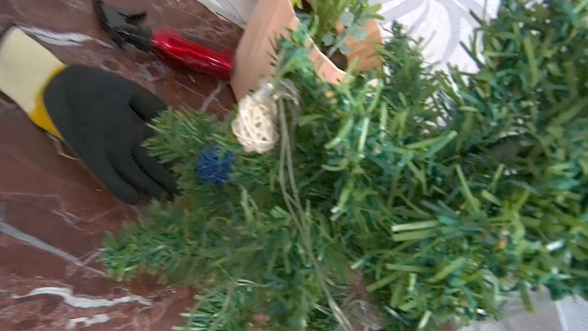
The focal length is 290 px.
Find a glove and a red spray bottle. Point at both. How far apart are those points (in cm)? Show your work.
Glove: at (100, 107), depth ≈ 32.9 cm
Red spray bottle: at (185, 53), depth ≈ 41.3 cm
Difference in the image plane ≈ 12.5 cm
Depth difference = 41.3 - 32.9 = 8.4 cm
Straight-line distance = √(difference in the image plane² + depth difference²) = √(12.5² + 8.4²) = 15.1 cm
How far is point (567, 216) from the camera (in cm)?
10.0
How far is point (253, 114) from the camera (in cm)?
15.4
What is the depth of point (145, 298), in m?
0.332
